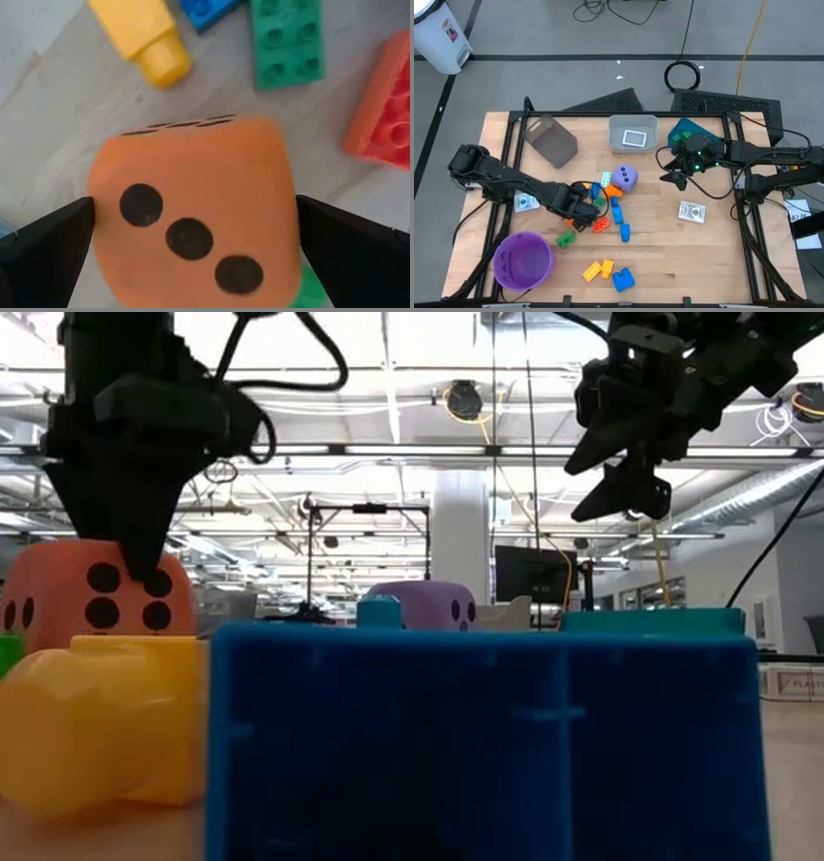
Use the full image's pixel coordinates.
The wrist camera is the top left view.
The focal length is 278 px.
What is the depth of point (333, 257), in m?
0.082
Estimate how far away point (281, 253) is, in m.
0.096
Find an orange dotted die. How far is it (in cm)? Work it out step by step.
Position in the image: (193, 223)
Opposite edges: (96, 222), (295, 209)
Apparent size = √((295 - 96)² + (222 - 209)²) = 199 px
Physical size ≈ 7.3 cm
Distance from the camera = focal length × physical size / apparent size = 278 × 7.3 / 199 = 10.2 cm
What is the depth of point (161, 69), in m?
0.146
